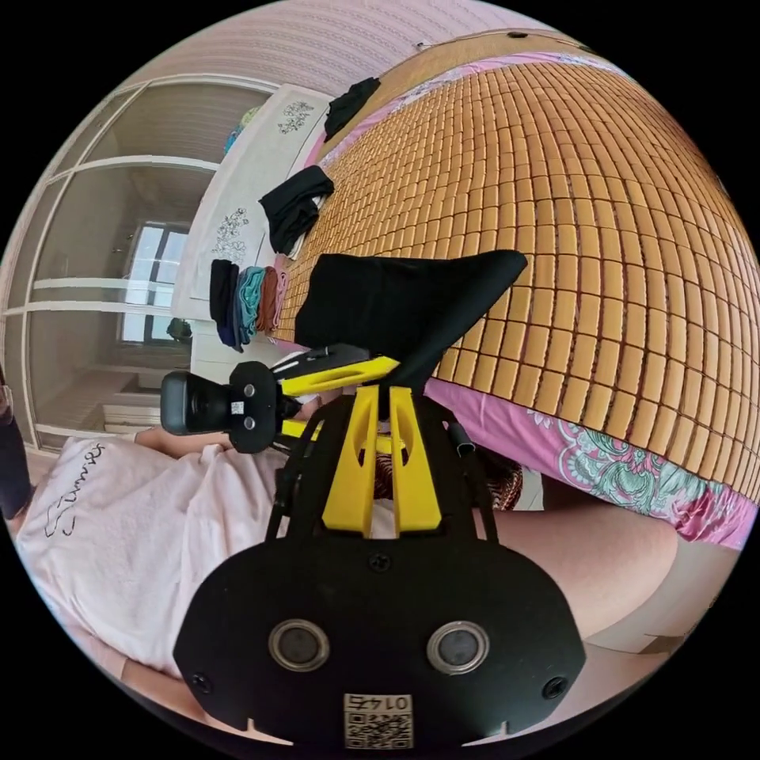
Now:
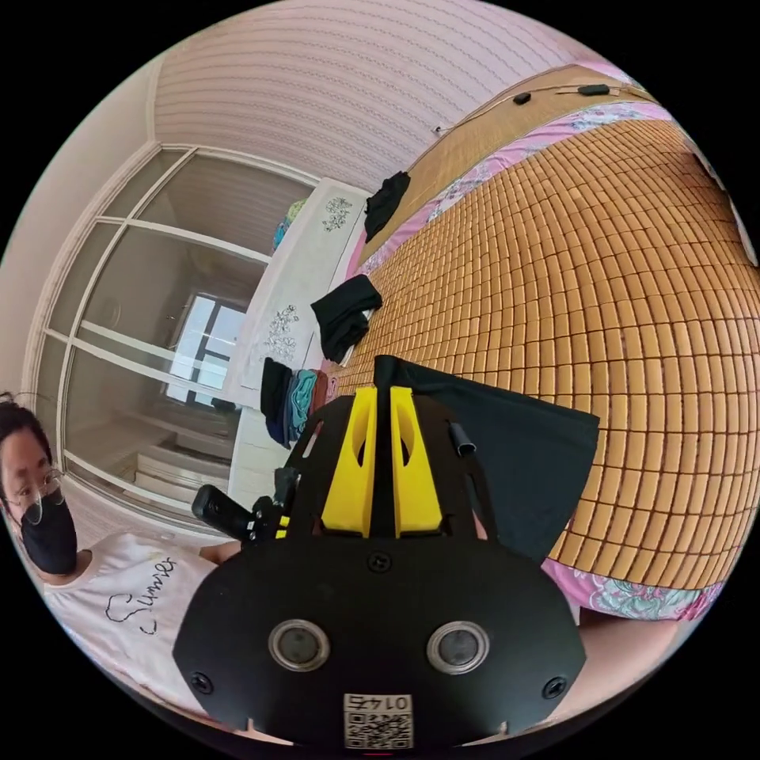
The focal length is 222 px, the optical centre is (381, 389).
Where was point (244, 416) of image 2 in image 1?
[196, 332]
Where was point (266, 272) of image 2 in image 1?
[214, 179]
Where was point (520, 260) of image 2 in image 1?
[473, 133]
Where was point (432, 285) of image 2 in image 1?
[385, 162]
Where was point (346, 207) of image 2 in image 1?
[306, 110]
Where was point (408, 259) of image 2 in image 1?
[364, 146]
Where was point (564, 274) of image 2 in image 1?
[513, 141]
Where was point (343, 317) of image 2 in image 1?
[291, 204]
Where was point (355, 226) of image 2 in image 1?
[314, 128]
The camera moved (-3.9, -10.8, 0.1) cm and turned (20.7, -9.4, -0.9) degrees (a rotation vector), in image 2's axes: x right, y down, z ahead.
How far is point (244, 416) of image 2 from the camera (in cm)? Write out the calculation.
In image 1: (196, 332)
Lens distortion: too large to triangulate
Depth by eye ≈ 119.8 cm
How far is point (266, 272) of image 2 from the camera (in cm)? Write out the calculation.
In image 1: (214, 179)
Lens distortion: too large to triangulate
Depth by eye ≈ 110.8 cm
